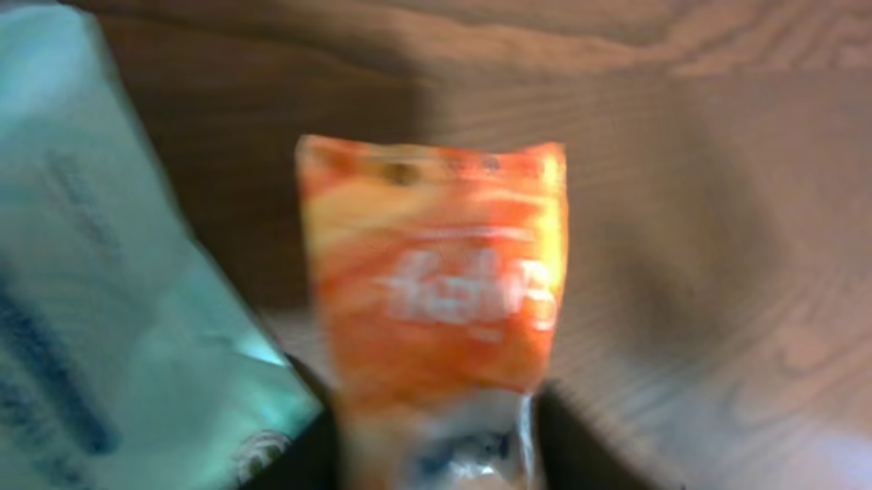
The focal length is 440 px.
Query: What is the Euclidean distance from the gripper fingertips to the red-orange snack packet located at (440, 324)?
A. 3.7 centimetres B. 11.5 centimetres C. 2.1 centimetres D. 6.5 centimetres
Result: C
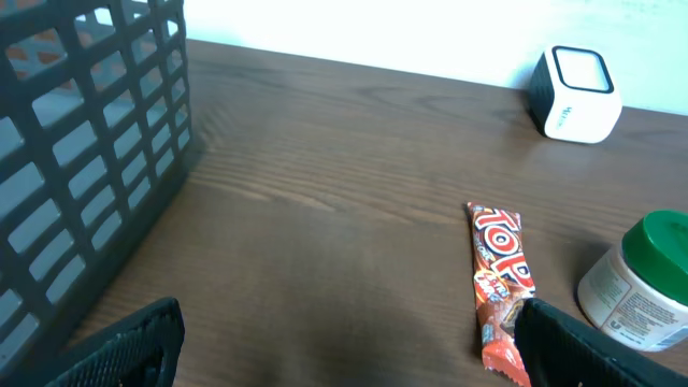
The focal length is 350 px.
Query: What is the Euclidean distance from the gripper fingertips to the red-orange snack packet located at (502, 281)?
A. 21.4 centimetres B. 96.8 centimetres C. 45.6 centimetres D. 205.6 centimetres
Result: A
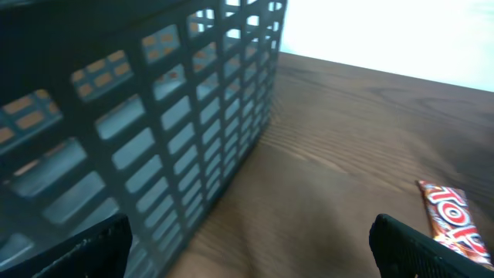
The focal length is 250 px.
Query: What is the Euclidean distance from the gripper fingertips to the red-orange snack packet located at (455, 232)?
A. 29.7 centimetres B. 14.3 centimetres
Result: A
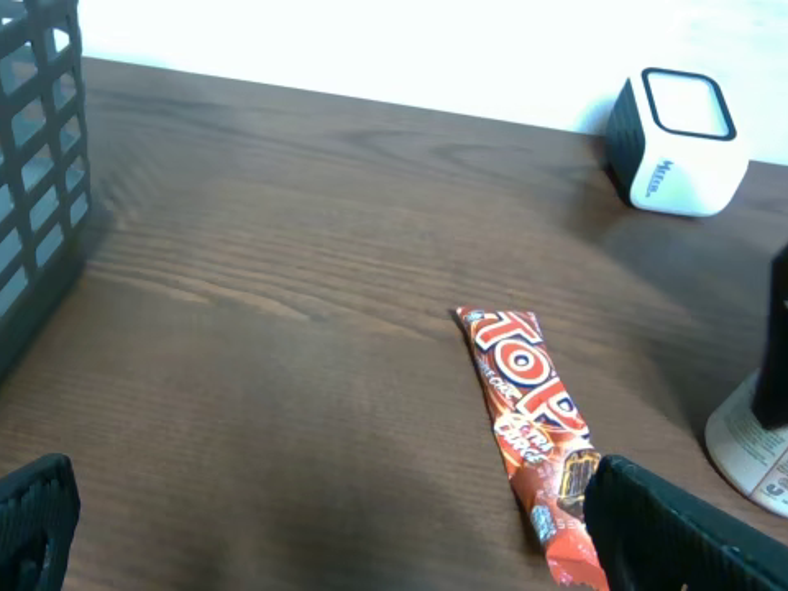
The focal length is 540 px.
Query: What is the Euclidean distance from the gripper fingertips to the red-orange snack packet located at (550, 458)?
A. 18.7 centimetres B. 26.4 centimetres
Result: A
